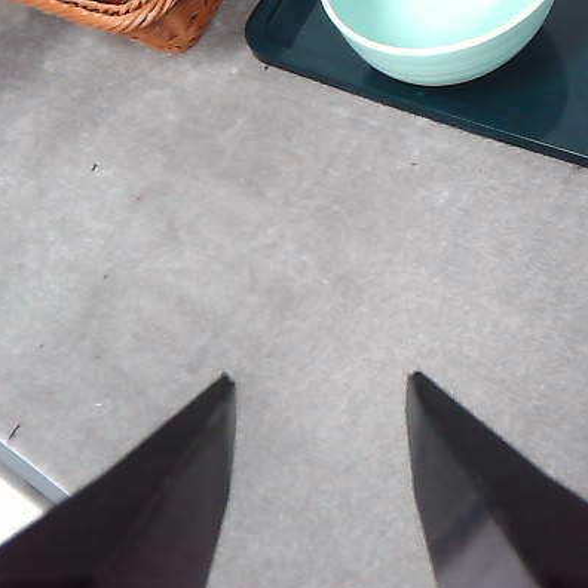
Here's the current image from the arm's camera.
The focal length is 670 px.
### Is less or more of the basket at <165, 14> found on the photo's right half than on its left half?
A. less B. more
A.

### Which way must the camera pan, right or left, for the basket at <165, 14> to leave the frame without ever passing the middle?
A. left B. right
B.

